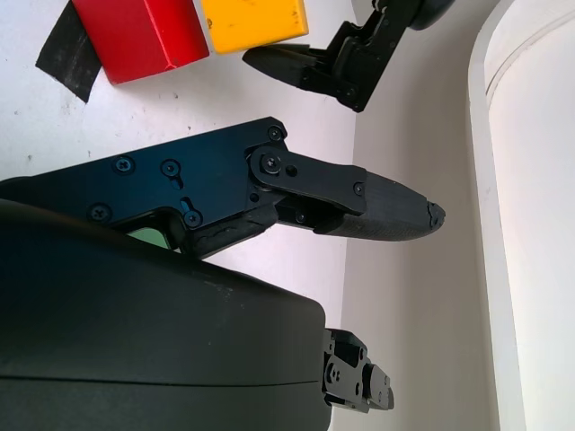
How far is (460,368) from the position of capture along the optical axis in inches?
28.81

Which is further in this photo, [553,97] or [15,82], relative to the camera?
[553,97]

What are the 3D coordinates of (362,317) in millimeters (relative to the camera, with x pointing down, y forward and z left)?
(237, 825, -158)

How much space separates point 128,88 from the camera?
23.6 cm

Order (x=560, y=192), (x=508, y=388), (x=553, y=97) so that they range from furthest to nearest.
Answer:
(x=553, y=97) > (x=560, y=192) > (x=508, y=388)

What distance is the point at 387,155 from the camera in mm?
1032

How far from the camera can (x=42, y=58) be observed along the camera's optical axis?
186 millimetres

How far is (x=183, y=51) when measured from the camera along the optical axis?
21.2 cm

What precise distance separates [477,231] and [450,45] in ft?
2.387

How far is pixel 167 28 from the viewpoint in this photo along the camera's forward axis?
199 millimetres

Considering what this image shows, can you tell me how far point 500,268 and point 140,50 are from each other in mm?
707

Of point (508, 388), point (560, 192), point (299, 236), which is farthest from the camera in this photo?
point (560, 192)

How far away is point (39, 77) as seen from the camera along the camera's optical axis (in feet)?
0.604

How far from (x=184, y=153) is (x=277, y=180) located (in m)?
0.023

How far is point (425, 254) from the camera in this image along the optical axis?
0.854m

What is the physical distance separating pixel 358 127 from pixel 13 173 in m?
1.004

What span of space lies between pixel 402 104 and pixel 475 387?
80.3cm

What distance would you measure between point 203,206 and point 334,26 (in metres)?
0.748

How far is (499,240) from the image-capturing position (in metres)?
0.701

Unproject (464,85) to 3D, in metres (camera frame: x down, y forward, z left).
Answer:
(-0.397, 1.068, -0.518)

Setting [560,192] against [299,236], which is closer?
[299,236]

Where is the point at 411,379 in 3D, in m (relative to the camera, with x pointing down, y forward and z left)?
(0.350, 0.751, -0.249)

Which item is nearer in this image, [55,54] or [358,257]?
[55,54]
